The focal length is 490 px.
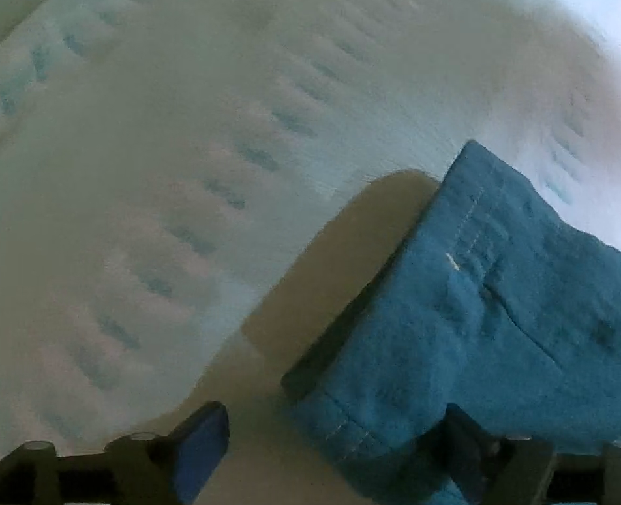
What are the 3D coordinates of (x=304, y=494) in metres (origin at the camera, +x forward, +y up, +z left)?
(0.153, -0.083, 0.003)

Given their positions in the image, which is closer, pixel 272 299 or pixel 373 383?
pixel 373 383

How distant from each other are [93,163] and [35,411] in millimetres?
101

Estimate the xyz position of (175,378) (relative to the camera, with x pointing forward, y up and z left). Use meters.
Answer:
(0.161, -0.043, 0.047)

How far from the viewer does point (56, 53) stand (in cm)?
20.7

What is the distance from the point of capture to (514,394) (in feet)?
0.487

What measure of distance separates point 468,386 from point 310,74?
16.8 cm

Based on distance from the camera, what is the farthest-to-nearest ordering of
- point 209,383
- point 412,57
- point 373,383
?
point 412,57, point 209,383, point 373,383

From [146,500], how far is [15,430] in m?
0.101

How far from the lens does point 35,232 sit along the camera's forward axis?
17.0 cm

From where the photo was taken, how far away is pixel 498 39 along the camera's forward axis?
296 millimetres

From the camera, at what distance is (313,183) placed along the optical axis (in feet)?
0.680

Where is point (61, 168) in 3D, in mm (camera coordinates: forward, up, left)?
(184, 37, 104)

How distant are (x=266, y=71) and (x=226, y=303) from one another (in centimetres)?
12.1

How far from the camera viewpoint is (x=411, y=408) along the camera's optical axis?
13.5cm

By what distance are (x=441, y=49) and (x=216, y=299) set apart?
0.670 feet

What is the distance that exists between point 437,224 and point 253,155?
8.7cm

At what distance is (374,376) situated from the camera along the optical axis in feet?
0.452

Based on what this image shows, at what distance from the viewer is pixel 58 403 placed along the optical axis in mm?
146

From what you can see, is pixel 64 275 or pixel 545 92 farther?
pixel 545 92

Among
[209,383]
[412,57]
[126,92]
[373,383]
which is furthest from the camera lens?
[412,57]

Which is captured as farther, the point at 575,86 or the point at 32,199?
the point at 575,86

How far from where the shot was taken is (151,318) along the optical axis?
16.8 centimetres
